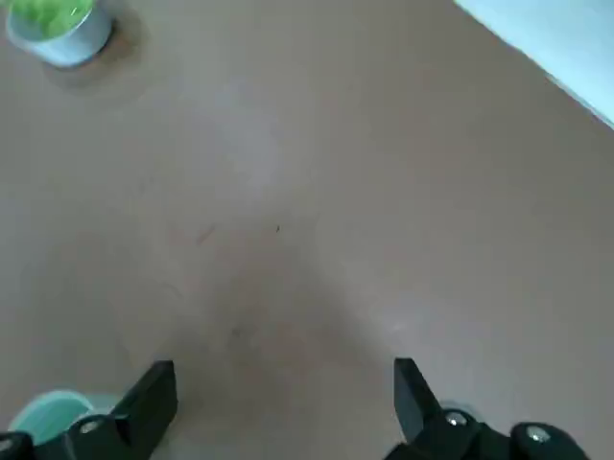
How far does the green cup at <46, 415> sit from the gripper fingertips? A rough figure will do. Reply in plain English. The distance from the fingertips to the green cup at <46, 415> is 23 cm.
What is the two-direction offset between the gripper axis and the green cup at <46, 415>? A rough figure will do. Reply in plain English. The alignment correction needed for the green cup at <46, 415> in the gripper's frame is 18 cm left and 9 cm down.
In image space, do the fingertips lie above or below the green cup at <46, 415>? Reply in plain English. The fingertips appear above the green cup at <46, 415> in the photo.
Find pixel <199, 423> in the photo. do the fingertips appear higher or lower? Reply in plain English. The fingertips are higher in the photo.
